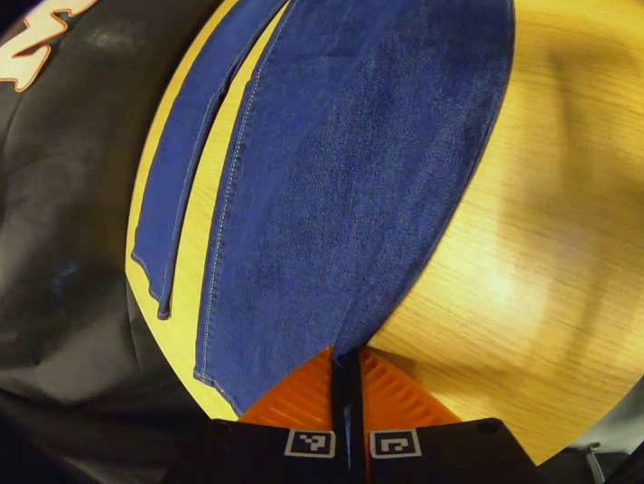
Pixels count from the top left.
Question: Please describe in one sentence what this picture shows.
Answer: A gripper with orange fingers is positioned at the edge of a pair of blue jeans spread out on a light wooden surface, with black material visible to the left.

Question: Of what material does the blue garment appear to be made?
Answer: Denim fabric

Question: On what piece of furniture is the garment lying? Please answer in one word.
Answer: Table

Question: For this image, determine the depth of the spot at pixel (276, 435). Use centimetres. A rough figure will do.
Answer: around 7 cm

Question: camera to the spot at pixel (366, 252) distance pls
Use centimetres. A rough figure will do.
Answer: around 14 cm

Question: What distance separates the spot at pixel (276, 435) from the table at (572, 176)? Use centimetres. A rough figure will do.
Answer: around 15 cm

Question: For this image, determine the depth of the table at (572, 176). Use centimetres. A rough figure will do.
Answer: around 8 cm

